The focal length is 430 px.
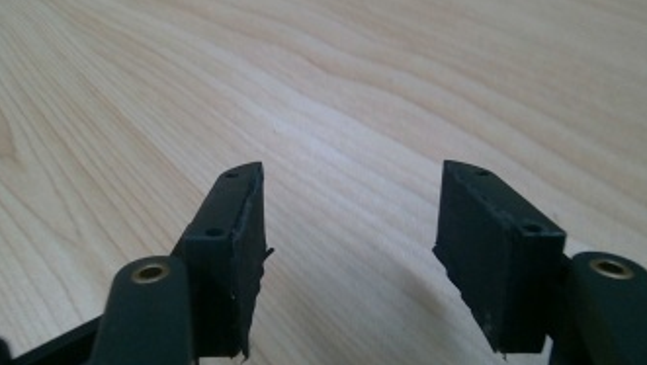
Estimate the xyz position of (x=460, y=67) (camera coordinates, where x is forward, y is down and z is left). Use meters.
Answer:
(0.169, -0.046, -0.055)

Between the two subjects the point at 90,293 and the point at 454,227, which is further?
the point at 90,293

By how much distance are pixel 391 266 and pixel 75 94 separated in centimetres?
14.3

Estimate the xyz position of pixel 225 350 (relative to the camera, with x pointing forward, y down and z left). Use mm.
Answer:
(74, 29, 17)

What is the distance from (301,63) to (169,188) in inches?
2.92

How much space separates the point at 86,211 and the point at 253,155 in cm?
5.7

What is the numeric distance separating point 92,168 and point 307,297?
0.090m

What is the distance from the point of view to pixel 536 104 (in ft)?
0.511

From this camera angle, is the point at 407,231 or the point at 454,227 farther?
the point at 407,231

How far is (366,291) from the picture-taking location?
0.120 metres

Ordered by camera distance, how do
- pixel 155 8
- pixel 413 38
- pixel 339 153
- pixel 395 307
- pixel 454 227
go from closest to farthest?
pixel 454 227
pixel 395 307
pixel 339 153
pixel 413 38
pixel 155 8

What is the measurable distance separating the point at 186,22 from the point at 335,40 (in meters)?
0.071

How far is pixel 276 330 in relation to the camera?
115 mm

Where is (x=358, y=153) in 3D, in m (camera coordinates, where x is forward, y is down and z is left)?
(0.147, -0.010, -0.012)

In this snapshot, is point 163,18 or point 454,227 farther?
point 163,18

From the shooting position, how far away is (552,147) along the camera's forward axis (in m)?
0.145

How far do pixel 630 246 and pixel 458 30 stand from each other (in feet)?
0.351

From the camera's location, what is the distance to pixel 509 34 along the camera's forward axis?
0.178 metres

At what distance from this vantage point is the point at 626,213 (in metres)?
0.130

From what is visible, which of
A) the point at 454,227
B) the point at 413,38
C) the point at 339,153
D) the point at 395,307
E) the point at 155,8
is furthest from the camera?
the point at 155,8

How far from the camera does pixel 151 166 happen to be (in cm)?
14.7

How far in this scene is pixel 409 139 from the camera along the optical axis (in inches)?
5.87

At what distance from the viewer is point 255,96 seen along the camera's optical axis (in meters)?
0.164
